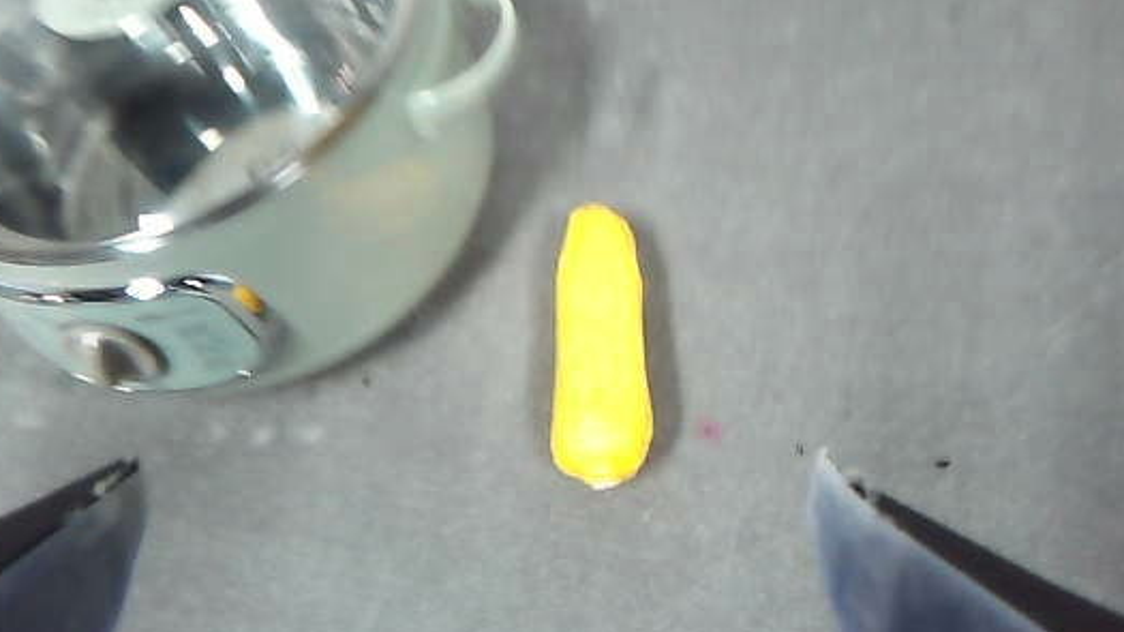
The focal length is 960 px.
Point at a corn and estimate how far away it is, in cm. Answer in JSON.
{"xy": [600, 345], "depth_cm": 39.7}
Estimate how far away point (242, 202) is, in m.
0.340
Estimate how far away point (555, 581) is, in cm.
38.7
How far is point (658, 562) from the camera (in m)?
0.382
